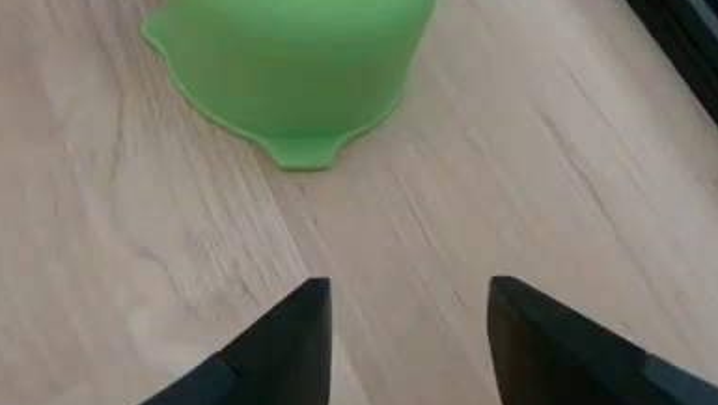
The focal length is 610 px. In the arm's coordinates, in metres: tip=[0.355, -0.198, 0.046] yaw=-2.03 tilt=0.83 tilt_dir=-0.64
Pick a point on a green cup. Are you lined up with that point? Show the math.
Green cup: pixel (286, 28)
Where the gripper would land if lowered straight down: (354, 355)
Offset right in the picture: about -0.024 m
Offset up in the picture: about 0.065 m
Picture right, in the arm's axes = (cos(yaw), sin(yaw)) = (cos(-2.03), sin(-2.03)) = (-0.443, -0.896)
Picture up, in the arm's axes = (-sin(yaw), cos(yaw)) = (0.896, -0.443)
Move = offset right * picture right + offset up * picture up = -0.024 * (-0.443, -0.896) + 0.065 * (0.896, -0.443) = (0.069, -0.007) m
Goal = tip + move = (0.355, -0.198) + (0.069, -0.007) = (0.424, -0.205) m
Distance to move = sqrt(0.069^2 + (-0.007)^2) = 0.069 m
Lined up (within 0.02 m)? 0.069 >= 0.02, so no
